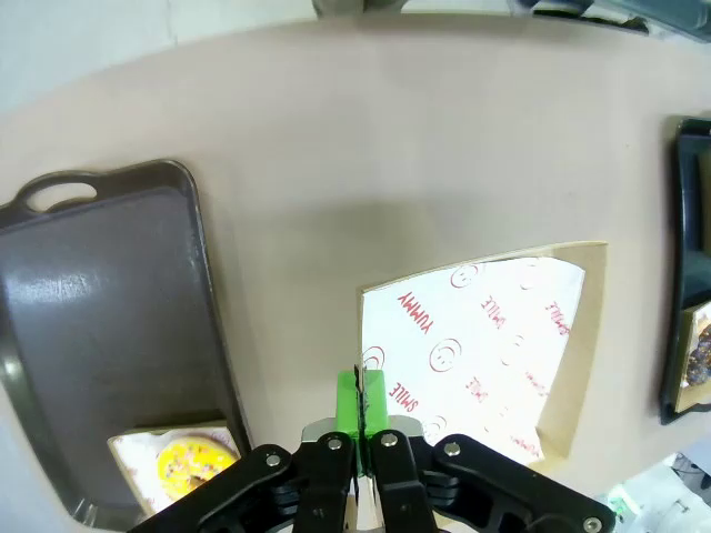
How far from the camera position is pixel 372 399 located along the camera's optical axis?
0.125 metres

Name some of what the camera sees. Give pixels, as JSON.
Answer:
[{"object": "box", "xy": [479, 339]}]

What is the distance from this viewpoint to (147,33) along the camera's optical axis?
28.2 centimetres

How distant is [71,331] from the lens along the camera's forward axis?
1.058 ft

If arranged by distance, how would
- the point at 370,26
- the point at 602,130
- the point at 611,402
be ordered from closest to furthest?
the point at 370,26 → the point at 602,130 → the point at 611,402

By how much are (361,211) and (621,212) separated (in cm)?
27.0

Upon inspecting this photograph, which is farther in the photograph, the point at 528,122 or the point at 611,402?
the point at 611,402

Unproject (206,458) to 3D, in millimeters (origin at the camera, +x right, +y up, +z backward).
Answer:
(-137, -171, -327)

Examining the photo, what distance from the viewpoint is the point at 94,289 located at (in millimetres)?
317

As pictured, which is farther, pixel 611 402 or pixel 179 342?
pixel 611 402

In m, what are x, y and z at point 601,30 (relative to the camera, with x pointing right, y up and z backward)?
(0.257, 0.252, -0.308)

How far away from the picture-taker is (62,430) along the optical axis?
13.49 inches

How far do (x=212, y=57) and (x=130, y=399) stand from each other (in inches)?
12.83

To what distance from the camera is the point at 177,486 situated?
1.079 feet

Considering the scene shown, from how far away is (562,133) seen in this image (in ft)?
1.073

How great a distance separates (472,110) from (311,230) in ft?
0.565

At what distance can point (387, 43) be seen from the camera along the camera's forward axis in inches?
11.81

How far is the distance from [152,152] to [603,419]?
558 millimetres
